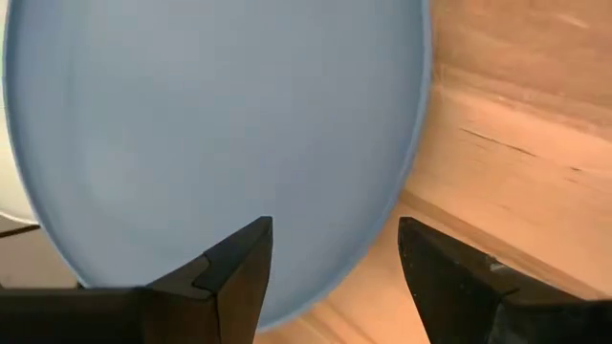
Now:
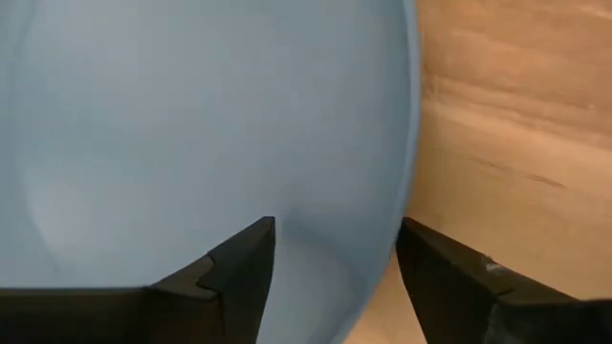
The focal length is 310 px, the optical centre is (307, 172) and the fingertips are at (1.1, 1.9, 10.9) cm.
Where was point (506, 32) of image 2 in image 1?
[501, 31]
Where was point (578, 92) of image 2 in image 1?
[552, 82]
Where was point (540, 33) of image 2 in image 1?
[528, 34]
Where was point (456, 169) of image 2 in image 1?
[453, 139]
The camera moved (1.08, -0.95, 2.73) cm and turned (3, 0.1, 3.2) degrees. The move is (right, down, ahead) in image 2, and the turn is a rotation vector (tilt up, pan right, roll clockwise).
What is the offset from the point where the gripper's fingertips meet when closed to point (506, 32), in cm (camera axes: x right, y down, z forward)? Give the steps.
Same point in image 1: (501, 31)
Lens distortion: small, but there's too little parallax to triangulate reliably
Estimated depth ≈ 9.9 cm
Right of the camera = (x − centre x) × depth / focal length = (506 − 307) × 9.9 / 310 = 6.4 cm
Down from the camera = (y − centre y) × depth / focal length = (32 − 172) × 9.9 / 310 = -4.5 cm
Offset = (right, down, depth) − fingertips = (6.4, -4.5, 9.9) − (1.1, 1.9, 10.9) = (5.3, -6.4, -1.0) cm
Would closing now pinch that exact spot? no
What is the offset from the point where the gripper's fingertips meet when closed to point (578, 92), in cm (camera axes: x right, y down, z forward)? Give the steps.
Same point in image 1: (552, 82)
Lens distortion: small
With the camera's turn undone = (552, 82) rotated by (-3, -0.1, -3.2) degrees = (543, 86)
Parallax in x = 543 − 578 = -35 px
Pixels from centre = 543 − 307 = 236 px
Depth = (focal length × move right − pixels from centre × move ahead) / parallax = (310 × 1.08 − 236 × 2.73) / (-35) = (334.8 − 644.28) / (-35) = -309.48 / (-35) = 8.8 cm
Right of the camera = (x − centre x) × depth / focal length = (578 − 307) × 8.8 / 310 = 7.7 cm
Down from the camera = (y − centre y) × depth / focal length = (92 − 172) × 8.8 / 310 = -2.3 cm
Offset = (right, down, depth) − fingertips = (7.7, -2.3, 8.8) − (1.1, 1.9, 10.9) = (6.6, -4.2, -2.1) cm
Would closing now pinch that exact spot? no
